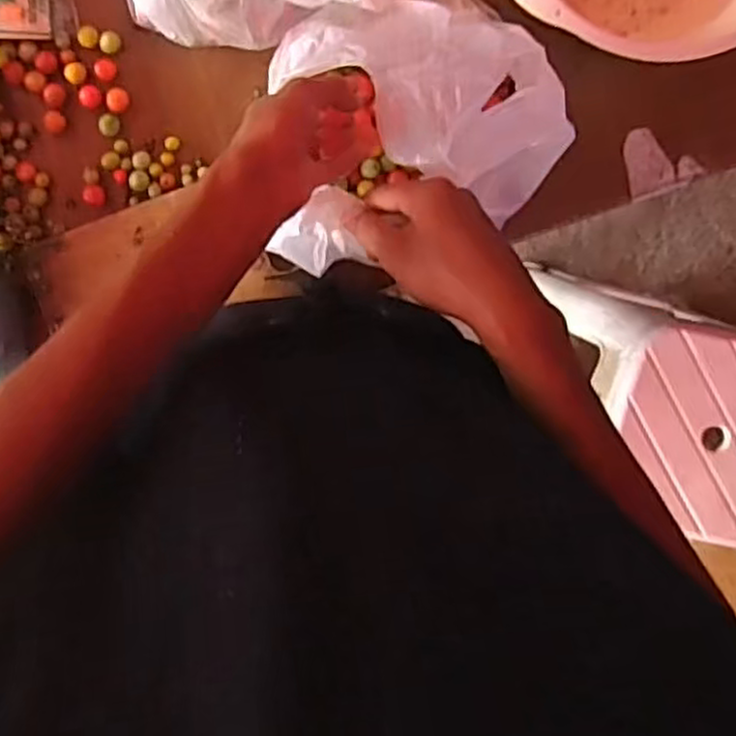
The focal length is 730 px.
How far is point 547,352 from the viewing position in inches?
15.65

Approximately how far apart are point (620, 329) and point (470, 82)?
704 millimetres

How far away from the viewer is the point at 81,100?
1.839 feet

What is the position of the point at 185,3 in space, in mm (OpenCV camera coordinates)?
(-135, -270, 496)

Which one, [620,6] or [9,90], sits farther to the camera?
[620,6]

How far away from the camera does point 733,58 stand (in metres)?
0.68

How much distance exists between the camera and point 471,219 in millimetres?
422

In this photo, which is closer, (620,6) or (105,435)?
(105,435)

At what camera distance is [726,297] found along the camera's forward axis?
1.56 m

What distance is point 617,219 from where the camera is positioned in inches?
57.44

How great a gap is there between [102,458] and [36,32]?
0.41m

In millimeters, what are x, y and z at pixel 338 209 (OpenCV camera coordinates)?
(-22, -107, 474)

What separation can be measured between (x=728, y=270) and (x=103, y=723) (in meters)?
1.52

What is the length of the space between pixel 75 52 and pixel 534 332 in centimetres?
44.5

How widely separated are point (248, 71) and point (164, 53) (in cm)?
7.5

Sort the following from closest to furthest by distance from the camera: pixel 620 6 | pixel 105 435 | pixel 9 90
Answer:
pixel 105 435, pixel 9 90, pixel 620 6

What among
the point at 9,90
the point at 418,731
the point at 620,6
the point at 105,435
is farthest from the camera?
the point at 620,6

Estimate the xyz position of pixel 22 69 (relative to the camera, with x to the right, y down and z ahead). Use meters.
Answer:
(-0.291, -0.253, 0.551)

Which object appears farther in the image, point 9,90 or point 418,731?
point 9,90

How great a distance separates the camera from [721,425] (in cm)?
106.0

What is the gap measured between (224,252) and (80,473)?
13.6 centimetres

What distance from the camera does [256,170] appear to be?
380 mm

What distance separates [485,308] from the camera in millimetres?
395
